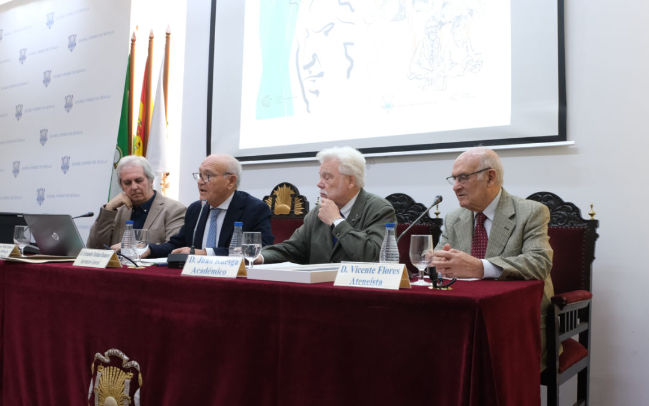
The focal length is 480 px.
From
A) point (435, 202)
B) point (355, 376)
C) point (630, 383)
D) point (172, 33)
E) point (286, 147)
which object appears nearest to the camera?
point (355, 376)

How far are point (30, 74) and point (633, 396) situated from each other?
5.74m

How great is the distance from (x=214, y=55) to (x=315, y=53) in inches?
37.0

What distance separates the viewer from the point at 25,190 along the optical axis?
15.6 feet

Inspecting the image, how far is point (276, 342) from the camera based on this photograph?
122 cm

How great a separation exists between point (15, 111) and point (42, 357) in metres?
4.38

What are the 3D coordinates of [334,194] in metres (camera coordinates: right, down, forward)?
(0.05, -0.04, 2.17)

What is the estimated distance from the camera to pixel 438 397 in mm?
1018

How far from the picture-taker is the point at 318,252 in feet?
7.08

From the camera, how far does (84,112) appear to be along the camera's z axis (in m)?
4.47

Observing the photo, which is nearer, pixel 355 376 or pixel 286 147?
pixel 355 376

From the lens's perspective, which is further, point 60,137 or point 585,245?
point 60,137

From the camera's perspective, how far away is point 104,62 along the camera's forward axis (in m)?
4.36

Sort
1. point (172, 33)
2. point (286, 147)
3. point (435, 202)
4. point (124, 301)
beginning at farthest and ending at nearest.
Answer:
1. point (172, 33)
2. point (286, 147)
3. point (435, 202)
4. point (124, 301)

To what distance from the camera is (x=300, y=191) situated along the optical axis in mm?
3328

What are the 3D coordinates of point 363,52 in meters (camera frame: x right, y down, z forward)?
(0.25, -0.99, 3.11)

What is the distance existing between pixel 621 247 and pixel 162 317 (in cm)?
216

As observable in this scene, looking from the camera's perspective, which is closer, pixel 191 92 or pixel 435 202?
pixel 435 202

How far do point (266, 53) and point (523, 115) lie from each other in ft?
6.23

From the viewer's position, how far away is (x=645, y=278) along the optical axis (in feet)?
7.51

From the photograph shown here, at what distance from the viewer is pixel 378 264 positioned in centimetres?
120

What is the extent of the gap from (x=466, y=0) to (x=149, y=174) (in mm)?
2161

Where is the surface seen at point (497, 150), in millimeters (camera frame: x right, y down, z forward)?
(969, -293, 2666)
